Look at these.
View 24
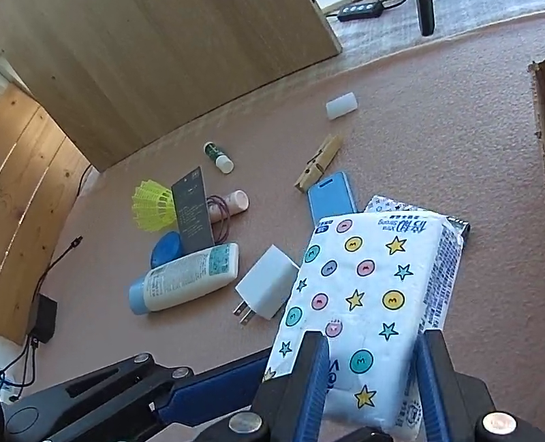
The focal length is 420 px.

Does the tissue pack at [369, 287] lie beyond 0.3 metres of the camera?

no

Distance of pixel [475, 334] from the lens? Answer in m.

0.214

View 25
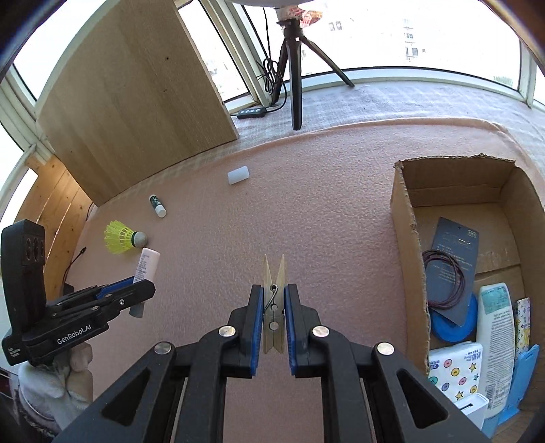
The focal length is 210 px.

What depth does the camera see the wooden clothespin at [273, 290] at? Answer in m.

0.116

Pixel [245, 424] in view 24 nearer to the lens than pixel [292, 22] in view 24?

yes

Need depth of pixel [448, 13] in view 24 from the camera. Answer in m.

0.396

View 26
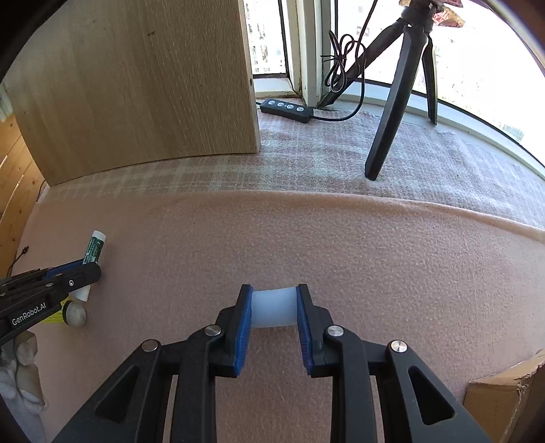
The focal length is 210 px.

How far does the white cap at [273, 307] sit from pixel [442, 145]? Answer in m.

0.286

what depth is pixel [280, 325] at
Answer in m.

0.109

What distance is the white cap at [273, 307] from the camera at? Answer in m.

0.106

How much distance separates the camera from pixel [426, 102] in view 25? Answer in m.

0.256

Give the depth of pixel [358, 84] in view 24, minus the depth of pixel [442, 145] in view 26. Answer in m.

0.222

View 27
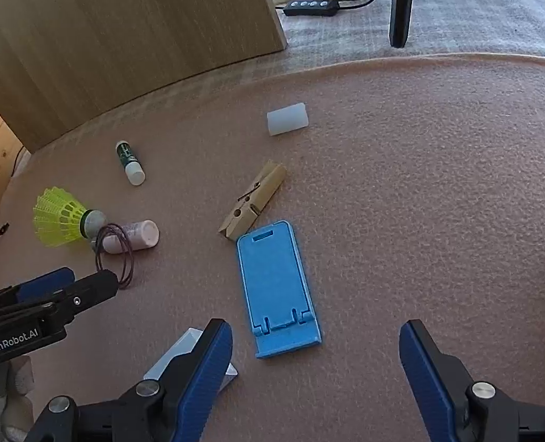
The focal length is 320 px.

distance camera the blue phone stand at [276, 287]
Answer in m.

0.180

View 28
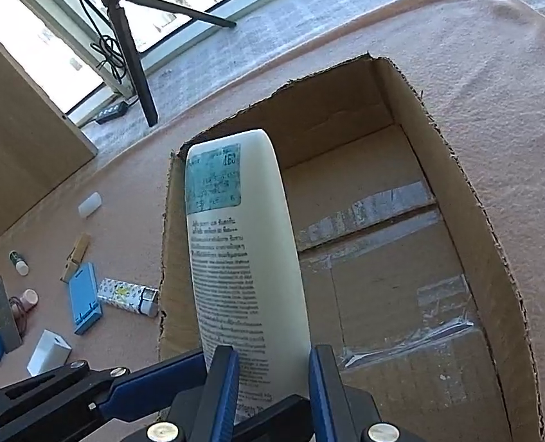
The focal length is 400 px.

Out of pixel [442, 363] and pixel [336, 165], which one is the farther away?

pixel [336, 165]

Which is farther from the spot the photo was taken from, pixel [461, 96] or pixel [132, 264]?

pixel [132, 264]

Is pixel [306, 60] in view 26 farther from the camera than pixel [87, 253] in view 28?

no

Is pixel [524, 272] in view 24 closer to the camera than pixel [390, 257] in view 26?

no

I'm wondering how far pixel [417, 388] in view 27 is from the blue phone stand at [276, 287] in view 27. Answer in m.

0.107

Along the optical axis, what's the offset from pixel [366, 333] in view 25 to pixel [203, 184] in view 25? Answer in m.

0.168

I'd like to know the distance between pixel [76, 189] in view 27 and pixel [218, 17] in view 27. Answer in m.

0.251

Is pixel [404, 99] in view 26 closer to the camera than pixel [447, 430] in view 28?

yes

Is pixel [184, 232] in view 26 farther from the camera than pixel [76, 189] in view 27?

no

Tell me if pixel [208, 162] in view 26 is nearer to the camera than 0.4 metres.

yes

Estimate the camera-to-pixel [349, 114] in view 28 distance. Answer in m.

0.275

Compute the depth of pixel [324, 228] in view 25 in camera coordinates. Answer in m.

0.209

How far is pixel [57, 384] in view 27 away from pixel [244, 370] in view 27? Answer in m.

0.211

